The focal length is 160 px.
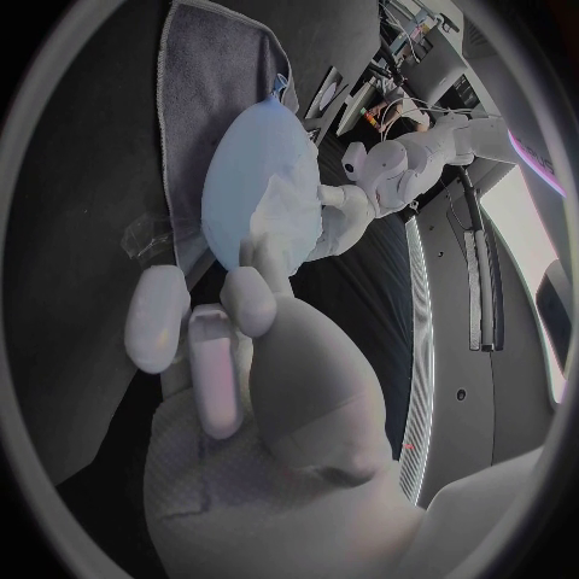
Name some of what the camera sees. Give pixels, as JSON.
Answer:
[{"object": "balloon", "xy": [240, 175]}, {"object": "wrinkled mask", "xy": [287, 211]}]

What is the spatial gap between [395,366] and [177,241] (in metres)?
1.529

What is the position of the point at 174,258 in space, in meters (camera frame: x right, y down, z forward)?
(-0.179, -0.040, 0.228)

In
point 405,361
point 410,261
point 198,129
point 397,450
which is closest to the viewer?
point 198,129

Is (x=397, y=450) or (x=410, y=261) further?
(x=410, y=261)

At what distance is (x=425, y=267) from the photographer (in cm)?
160.9

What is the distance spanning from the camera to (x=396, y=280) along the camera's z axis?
1521 mm

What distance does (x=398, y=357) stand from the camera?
1.175 metres

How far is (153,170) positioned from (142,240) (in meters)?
0.067

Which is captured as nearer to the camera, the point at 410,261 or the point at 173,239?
the point at 173,239

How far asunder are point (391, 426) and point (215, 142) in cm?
155.6

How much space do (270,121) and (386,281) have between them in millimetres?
1649

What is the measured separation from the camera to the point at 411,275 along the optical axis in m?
1.745

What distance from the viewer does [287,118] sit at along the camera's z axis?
0.129 m

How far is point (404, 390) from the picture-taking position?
109.4 centimetres

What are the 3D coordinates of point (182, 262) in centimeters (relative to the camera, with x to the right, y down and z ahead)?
(-17.8, -3.8, 25.1)

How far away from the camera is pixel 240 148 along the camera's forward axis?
0.126 m

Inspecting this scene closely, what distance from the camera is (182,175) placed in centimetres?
14.8
